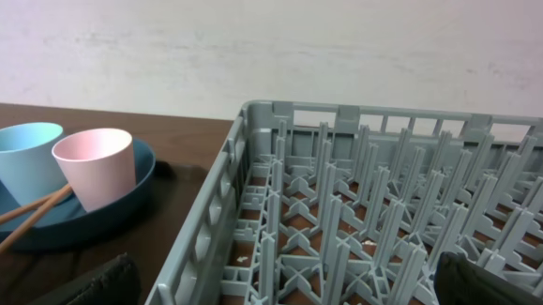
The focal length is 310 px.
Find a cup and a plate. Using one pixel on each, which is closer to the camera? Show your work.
Cup: pixel (107, 181), depth ≈ 31.7 cm
Plate: pixel (69, 225), depth ≈ 28.3 cm
Comparison: 28.3 < 31.7
Closer: plate
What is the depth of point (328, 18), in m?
0.514
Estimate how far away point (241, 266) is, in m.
0.304
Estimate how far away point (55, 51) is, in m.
0.592
